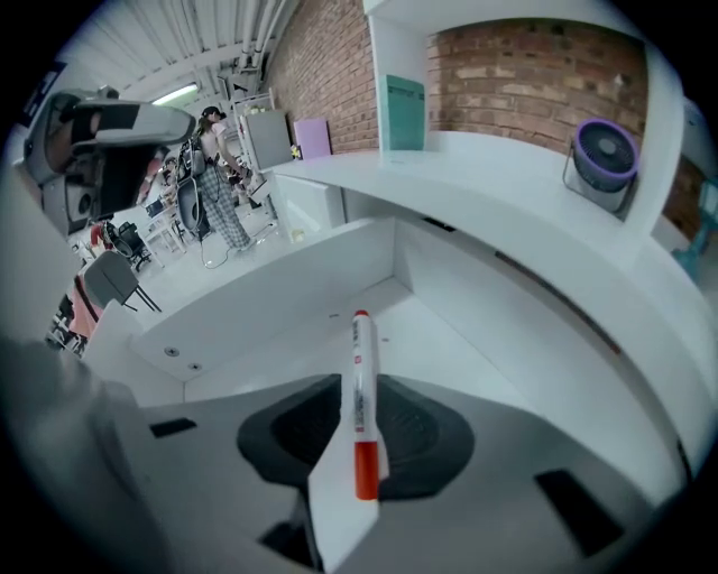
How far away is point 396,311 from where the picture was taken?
0.17 m

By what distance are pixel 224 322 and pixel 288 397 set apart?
10.0 centimetres

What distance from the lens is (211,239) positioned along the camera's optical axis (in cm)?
216.2

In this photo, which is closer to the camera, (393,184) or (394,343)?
(393,184)

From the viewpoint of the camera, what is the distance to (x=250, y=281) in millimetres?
118

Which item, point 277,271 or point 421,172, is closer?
point 421,172

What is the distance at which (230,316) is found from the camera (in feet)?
0.40

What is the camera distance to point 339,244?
14.4cm

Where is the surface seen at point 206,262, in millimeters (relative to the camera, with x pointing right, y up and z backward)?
(-1896, 345, -1652)

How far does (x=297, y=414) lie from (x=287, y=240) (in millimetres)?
1944

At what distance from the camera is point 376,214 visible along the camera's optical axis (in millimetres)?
162

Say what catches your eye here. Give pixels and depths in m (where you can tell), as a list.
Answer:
- red cap [367, 471]
- open white drawer [282, 304]: 0.143 m

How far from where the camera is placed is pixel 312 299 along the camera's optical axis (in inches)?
6.27

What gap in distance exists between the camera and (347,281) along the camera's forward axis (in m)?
0.17

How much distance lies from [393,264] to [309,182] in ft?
0.46

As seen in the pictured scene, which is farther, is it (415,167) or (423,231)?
(423,231)

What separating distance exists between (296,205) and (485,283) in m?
0.33

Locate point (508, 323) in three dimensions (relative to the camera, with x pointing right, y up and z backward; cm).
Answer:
(10.3, -2.3, -9.5)
